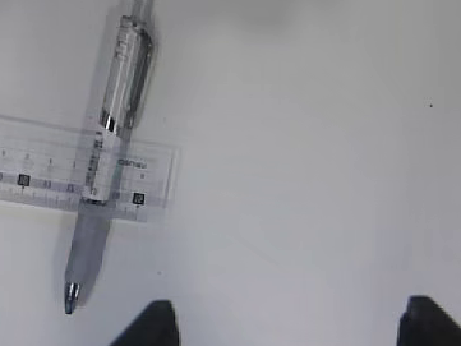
the blue-grey pen located at x=132, y=59 vertical alignment error from the gripper axis, hand camera ... 8 mm up.
gripper lateral delta to the blue-grey pen located at x=132, y=59 ... 66 mm to the left.
the blue-grey pen located at x=132, y=59 z distance from camera ... 280 mm.
